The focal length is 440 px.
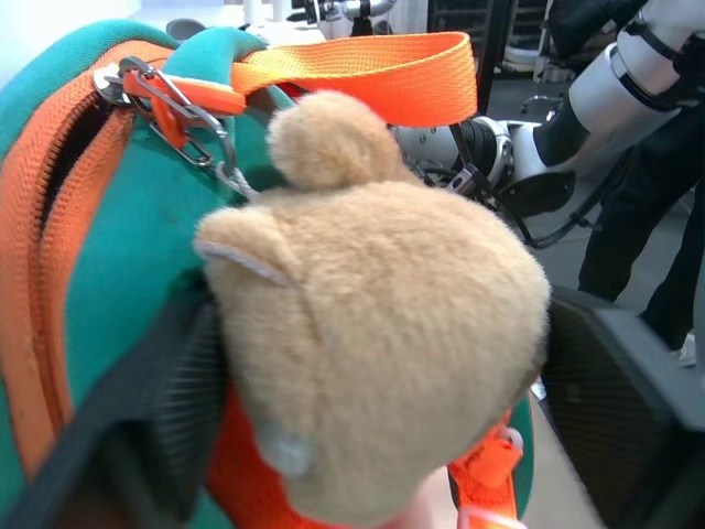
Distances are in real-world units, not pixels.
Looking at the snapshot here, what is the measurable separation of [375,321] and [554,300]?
3.7 cm

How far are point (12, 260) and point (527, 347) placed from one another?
98 mm

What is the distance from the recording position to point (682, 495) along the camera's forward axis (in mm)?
61

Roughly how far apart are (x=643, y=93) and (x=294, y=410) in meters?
0.34

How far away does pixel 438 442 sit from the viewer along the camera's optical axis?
74 mm

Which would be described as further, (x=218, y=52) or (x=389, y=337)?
(x=218, y=52)

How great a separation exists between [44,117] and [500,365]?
0.11 metres

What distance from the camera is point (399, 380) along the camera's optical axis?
0.07m

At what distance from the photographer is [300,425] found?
0.231ft

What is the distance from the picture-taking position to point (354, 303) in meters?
0.07

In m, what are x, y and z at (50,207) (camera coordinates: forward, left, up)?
(0.086, 0.061, 0.012)

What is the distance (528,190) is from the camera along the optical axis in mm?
365

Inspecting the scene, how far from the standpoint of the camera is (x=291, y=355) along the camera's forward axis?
7.0 cm

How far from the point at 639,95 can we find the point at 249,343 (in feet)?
1.10

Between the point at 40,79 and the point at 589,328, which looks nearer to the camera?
the point at 589,328

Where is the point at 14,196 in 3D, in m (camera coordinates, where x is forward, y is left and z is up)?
(0.085, 0.067, 0.014)

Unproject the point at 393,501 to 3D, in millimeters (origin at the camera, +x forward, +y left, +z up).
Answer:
(77, -7, -42)

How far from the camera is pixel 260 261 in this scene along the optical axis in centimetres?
7.1

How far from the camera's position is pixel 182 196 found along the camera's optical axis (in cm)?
9.1

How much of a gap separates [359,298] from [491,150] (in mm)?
318

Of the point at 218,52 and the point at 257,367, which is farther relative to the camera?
the point at 218,52
